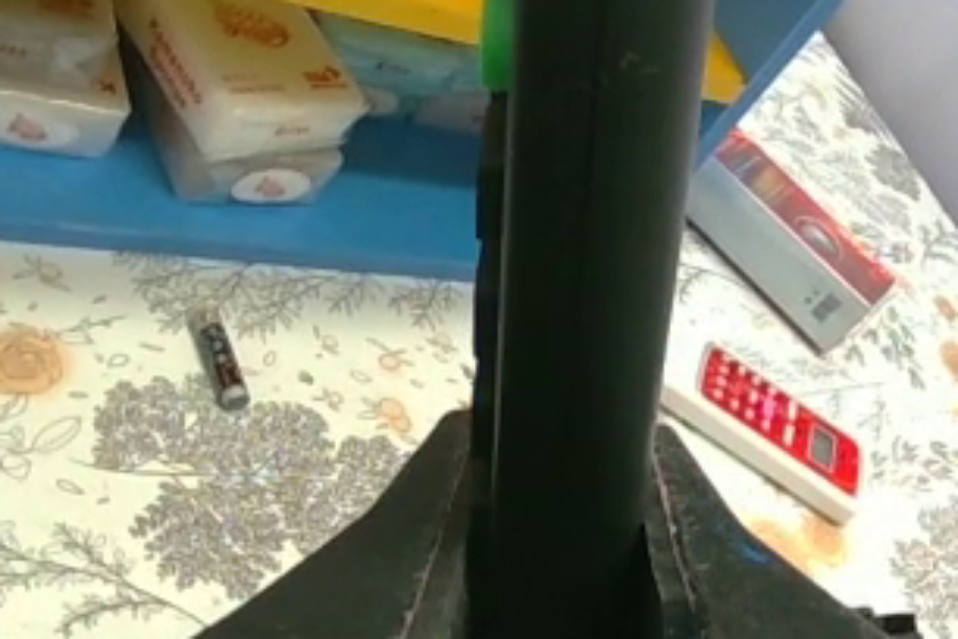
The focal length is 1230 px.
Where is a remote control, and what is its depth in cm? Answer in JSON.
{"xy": [771, 430], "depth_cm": 59.6}
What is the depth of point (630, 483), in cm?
9.6
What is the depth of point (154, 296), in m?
0.47
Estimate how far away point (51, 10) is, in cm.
43.2
